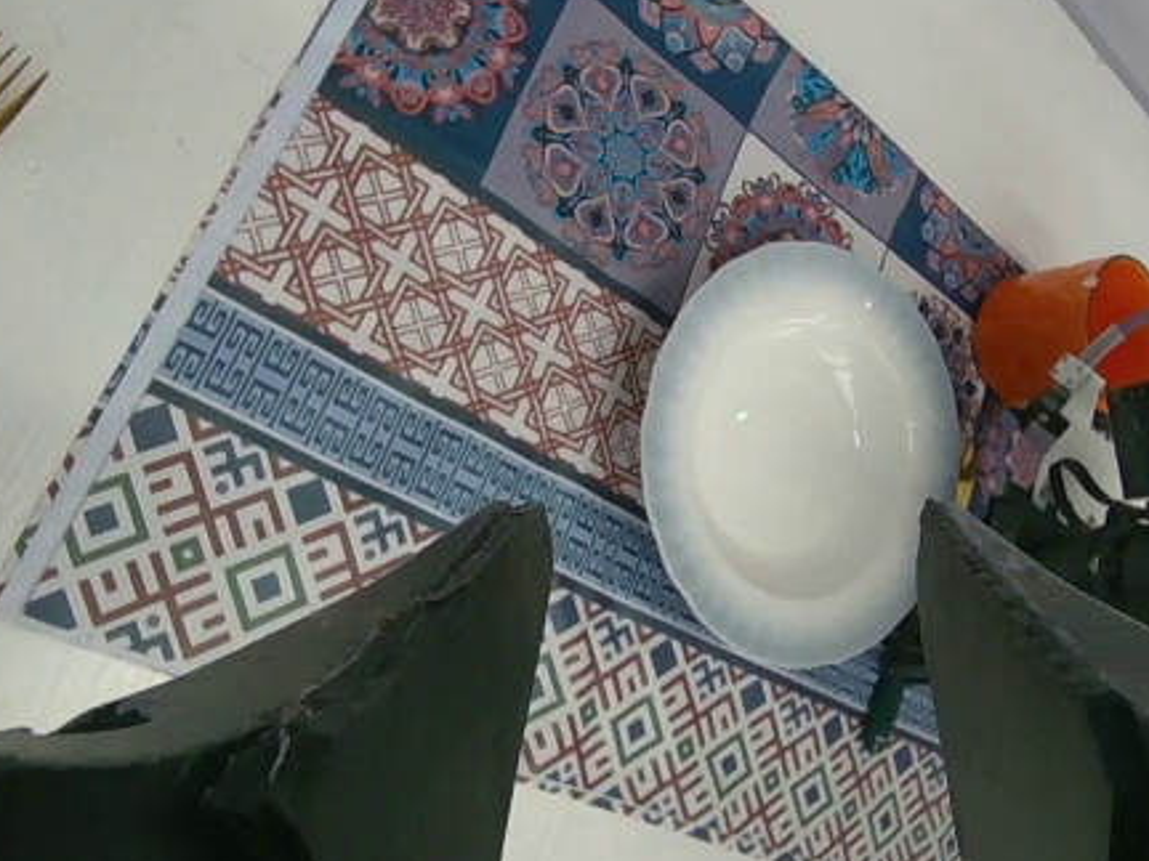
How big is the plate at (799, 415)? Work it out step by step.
Real size ≈ 20.4 cm
Opposite edges: (800, 245), (800, 665)
Apparent size = 665 - 245 = 420 px
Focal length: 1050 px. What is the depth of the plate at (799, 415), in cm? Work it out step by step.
Distance = focal length · real size / apparent size = 1050 · 20.4 / 420 = 51.0 cm
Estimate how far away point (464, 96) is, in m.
0.450
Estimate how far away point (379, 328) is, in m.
0.423
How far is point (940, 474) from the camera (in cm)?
57.3
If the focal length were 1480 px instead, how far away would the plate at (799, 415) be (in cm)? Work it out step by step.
Distance = focal length · real size / apparent size = 1480 · 20.4 / 420 = 71.9 cm
